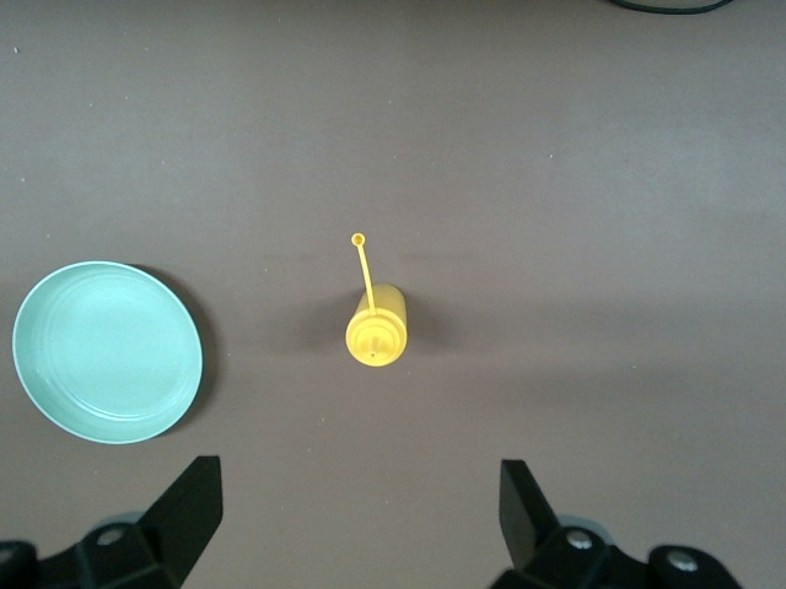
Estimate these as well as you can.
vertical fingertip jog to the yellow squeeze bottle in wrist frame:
16 mm up
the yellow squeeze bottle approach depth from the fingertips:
197 mm
